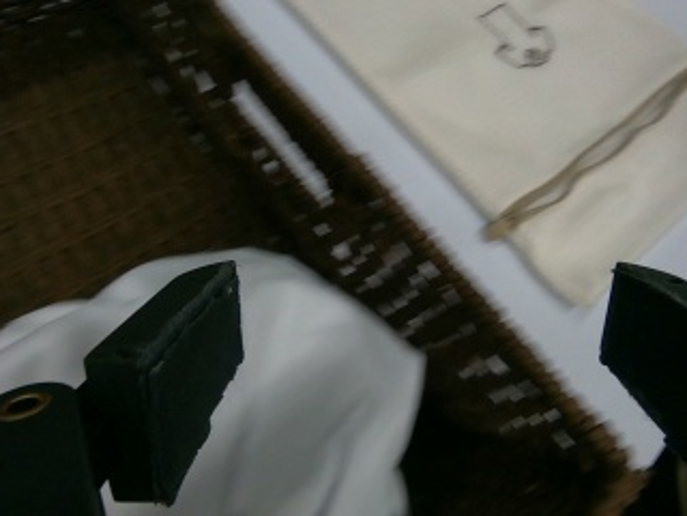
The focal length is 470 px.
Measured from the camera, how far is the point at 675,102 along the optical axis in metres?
0.38

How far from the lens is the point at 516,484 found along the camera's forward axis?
179 mm

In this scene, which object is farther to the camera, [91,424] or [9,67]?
[9,67]

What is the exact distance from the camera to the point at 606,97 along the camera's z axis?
373 millimetres

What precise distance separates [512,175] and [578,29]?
0.599ft

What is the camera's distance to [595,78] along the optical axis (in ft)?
1.25

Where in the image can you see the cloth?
(303,396)

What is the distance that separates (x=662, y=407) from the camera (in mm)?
77

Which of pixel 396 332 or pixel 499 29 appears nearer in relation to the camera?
pixel 396 332

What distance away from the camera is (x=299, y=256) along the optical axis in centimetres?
26.7

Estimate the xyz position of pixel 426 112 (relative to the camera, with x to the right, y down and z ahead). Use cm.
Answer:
(6.2, -10.8, 34.3)

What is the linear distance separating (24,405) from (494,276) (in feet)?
0.91

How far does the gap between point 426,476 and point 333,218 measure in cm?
13.4

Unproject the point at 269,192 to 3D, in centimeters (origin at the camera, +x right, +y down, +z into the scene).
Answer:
(-3.9, -3.5, 25.5)

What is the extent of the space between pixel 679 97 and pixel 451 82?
0.705 feet

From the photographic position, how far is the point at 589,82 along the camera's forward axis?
37.8 centimetres

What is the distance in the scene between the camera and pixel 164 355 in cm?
7.0

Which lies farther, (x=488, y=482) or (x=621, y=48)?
(x=621, y=48)
